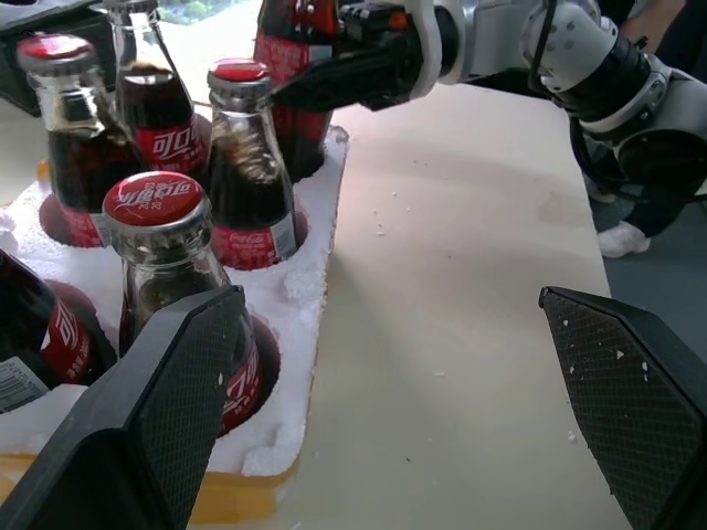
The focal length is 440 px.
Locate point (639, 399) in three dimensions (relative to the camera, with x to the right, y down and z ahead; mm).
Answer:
(45, 21, 68)

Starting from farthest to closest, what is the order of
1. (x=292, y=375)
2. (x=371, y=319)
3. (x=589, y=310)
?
(x=371, y=319)
(x=292, y=375)
(x=589, y=310)

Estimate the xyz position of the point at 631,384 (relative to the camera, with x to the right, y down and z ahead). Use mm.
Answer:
(45, 19, 70)

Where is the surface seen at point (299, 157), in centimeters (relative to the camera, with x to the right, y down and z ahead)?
(-3.2, -6.6, 26.2)

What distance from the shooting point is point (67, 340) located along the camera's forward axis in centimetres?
16.7

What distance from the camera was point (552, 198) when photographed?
456mm

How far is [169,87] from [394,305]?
0.207 m

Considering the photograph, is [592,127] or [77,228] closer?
[77,228]

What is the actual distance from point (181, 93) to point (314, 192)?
0.334 ft

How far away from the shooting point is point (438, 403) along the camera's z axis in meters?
0.275

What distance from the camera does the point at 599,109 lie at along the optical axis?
12.52 inches

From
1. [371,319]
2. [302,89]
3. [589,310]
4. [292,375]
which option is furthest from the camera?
[371,319]

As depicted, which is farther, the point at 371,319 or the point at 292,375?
the point at 371,319

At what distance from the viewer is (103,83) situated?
0.196 metres

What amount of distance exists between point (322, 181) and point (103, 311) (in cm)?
13.8

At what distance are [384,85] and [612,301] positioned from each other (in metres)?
0.214

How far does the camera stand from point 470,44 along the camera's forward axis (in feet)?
0.933

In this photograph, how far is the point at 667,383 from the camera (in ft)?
0.203

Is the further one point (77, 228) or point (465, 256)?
point (465, 256)

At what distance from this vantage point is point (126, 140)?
8.23 inches

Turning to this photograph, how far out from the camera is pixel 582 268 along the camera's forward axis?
1.248 feet

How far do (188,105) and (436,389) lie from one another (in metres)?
0.238

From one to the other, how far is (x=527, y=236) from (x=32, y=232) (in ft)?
1.224
